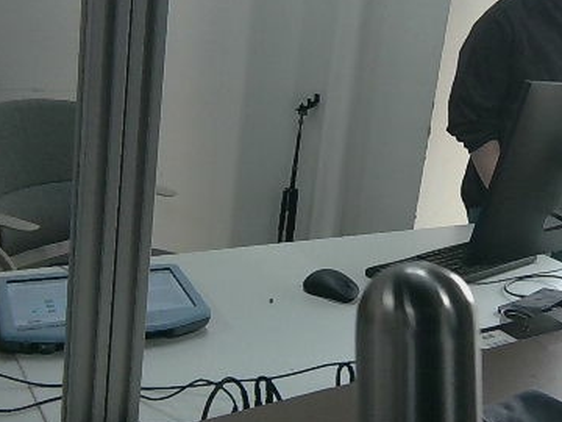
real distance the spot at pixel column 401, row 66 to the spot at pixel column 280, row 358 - 1.69 m
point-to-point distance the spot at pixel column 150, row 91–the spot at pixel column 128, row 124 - 0.03 m
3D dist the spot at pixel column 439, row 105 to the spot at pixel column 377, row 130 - 0.30 m
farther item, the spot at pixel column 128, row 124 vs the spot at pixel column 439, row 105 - the spot at pixel column 439, row 105
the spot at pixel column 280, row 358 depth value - 1.10 m
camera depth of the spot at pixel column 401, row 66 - 2.55 m
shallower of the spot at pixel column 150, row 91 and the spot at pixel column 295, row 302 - the spot at pixel column 150, row 91
